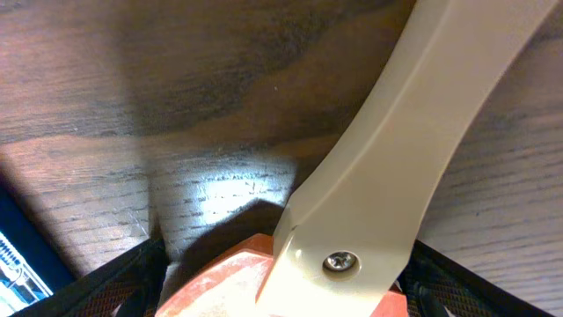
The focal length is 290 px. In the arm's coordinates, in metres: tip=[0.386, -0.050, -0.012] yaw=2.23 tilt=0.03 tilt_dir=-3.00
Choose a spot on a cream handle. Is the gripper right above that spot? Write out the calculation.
Cream handle: at (356, 207)
Where the gripper would land: (278, 262)
Offset right in the image ≈ 0.020 m
Offset up in the image ≈ 0.030 m
Image right, in the arm's axes = (cos(yaw), sin(yaw)) = (cos(2.23), sin(2.23)) = (-0.612, 0.790)
Image up, in the arm's axes = (-sin(yaw), cos(yaw)) = (-0.790, -0.612)
Move = offset right × image right + offset up × image up = 0.020 × (-0.612, 0.790) + 0.030 × (-0.790, -0.612) = (-0.036, -0.003) m
Goal = tip + move = (0.386, -0.050) + (-0.036, -0.003) = (0.350, -0.053) m
Distance to move = √((-0.036)² + (-0.003)²) = 0.036 m
Lined up (within 0.02 m)? 0.036 ≥ 0.02, so no
